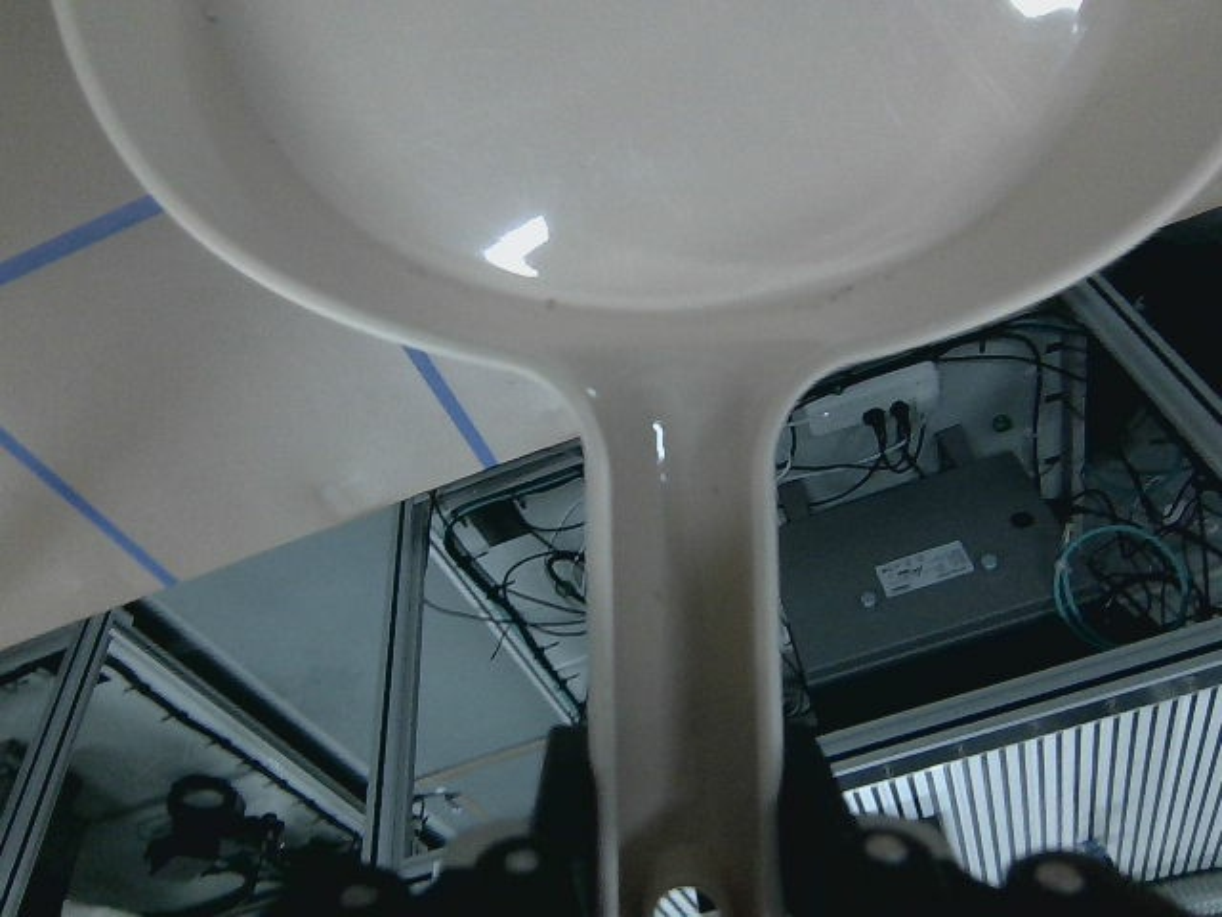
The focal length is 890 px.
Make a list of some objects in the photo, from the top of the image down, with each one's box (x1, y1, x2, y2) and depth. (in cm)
- white power strip: [794, 361, 939, 436], 144.3 cm
- dark gray metal box: [779, 453, 1060, 684], 139.6 cm

